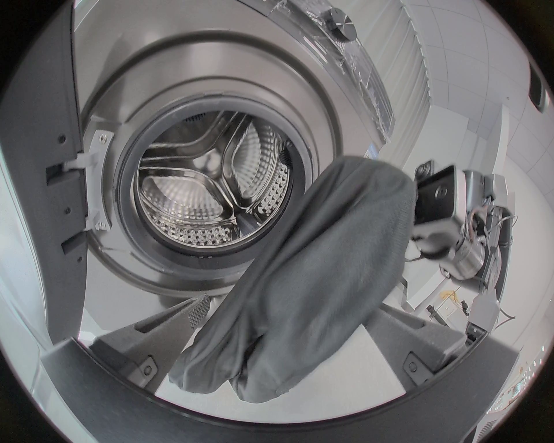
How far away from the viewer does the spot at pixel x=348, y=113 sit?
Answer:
0.224 m.
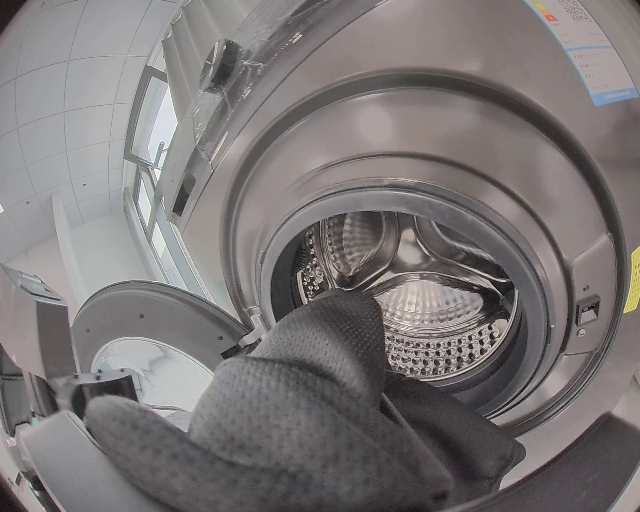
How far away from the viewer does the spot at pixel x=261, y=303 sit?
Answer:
0.267 m.
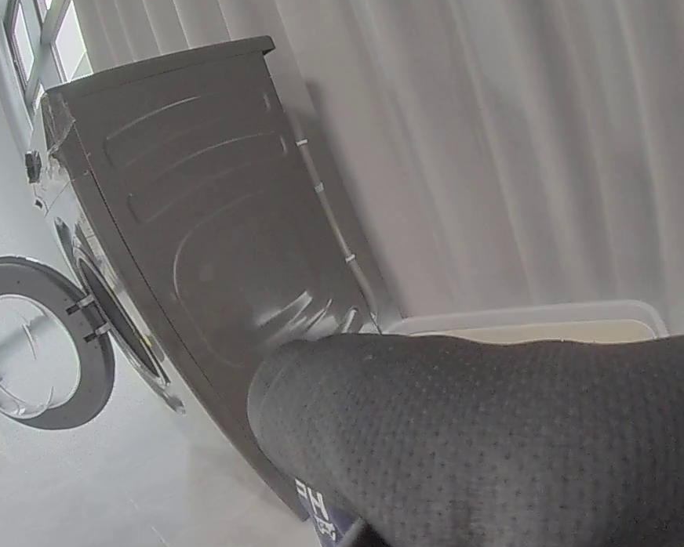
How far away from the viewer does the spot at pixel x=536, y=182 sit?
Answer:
0.687 m.
